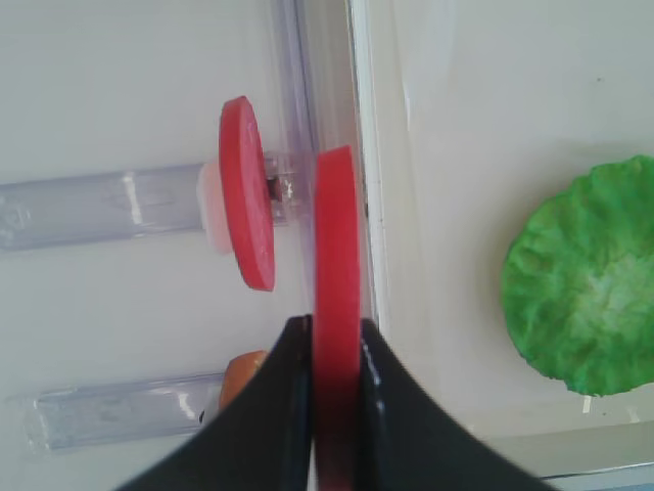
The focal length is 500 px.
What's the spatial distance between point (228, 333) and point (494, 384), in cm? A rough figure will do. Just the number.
15
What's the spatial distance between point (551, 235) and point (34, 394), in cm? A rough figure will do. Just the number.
28
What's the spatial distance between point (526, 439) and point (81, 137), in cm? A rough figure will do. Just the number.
29
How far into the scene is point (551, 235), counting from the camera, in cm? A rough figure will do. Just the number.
24
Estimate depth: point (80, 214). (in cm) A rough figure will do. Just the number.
25
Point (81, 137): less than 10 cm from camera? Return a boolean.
False
